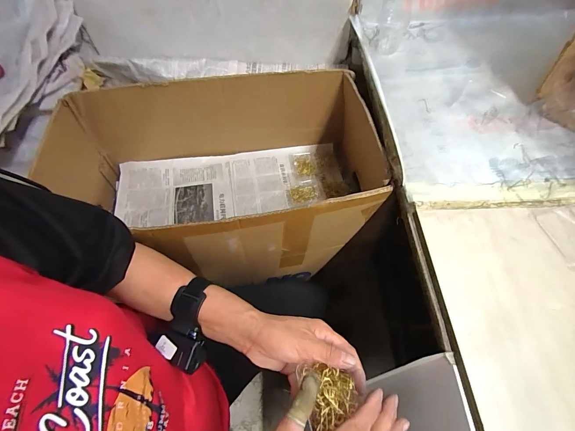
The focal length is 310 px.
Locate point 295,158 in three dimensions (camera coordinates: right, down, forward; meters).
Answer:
(0.021, -0.148, 0.808)

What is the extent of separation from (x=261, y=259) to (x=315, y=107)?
392 millimetres

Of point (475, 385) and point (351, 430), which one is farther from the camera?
point (475, 385)

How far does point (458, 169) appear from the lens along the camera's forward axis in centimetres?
47.4

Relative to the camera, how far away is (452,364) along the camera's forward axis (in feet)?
1.110

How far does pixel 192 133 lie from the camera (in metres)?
0.742

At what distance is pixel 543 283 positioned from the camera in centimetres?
37.6

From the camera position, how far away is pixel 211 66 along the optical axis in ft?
2.384

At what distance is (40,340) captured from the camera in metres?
0.214

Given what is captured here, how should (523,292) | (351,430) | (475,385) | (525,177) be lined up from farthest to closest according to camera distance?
(525,177) > (523,292) > (475,385) > (351,430)

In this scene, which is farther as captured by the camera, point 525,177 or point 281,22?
point 281,22

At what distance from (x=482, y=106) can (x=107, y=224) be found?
609 mm

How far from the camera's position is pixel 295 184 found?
75.8 centimetres

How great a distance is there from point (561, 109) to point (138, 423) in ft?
2.371

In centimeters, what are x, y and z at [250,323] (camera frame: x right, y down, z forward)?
(-4.1, 11.7, 33.6)

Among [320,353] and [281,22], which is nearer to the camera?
[320,353]

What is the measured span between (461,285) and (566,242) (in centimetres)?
16.0

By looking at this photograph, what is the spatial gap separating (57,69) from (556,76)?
905 mm

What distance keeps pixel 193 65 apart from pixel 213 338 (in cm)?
62.6

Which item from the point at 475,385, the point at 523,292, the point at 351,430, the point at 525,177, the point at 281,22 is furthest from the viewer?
the point at 281,22

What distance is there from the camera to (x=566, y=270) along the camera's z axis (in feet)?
1.263

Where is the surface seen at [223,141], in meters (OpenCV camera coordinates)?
(-0.162, -0.186, 0.778)

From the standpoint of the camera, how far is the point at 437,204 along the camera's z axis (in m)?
0.441
